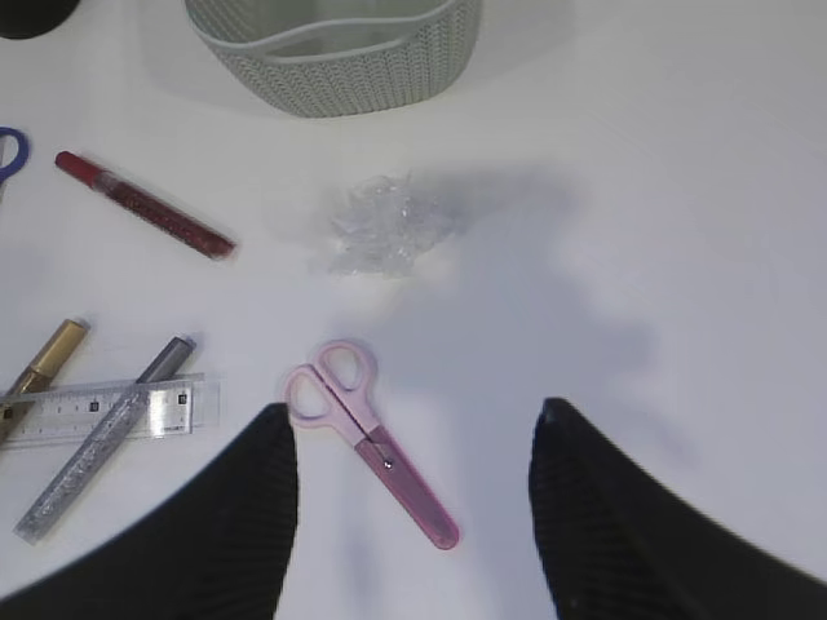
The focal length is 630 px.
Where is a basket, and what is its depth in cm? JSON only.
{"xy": [337, 58], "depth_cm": 31.6}
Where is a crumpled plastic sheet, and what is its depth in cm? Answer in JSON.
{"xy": [381, 226], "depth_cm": 37.1}
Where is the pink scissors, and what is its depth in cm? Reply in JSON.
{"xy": [372, 443], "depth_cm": 33.4}
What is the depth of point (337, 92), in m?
0.35
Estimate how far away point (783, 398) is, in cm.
32.1
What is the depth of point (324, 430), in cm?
34.3
